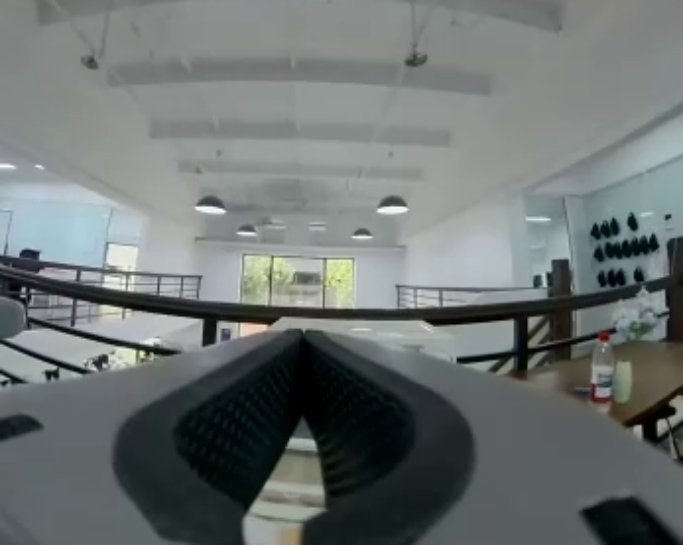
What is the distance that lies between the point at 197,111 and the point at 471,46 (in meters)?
4.14

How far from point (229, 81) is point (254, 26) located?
0.95m

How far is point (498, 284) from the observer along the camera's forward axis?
4.53m

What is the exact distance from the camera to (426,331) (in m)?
0.69

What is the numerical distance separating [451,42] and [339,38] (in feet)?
4.29

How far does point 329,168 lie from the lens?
19.014ft

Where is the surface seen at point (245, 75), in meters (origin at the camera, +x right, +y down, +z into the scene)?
(-1.208, -2.441, 3.033)

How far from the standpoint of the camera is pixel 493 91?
3445mm

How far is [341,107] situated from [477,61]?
2.07 meters

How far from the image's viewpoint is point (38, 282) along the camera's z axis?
108.5 cm

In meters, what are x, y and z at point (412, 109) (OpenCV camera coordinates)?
(1.149, -2.430, 4.018)

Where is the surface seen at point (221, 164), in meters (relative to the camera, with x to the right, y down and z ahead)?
(-2.485, -2.157, 5.481)

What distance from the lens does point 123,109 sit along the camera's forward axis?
3.48 meters

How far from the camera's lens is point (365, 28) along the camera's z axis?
96.19 inches

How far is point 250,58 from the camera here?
2.84 m

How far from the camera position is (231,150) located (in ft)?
16.79

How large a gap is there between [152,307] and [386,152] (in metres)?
5.01

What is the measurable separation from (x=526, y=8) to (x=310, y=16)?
223.3cm
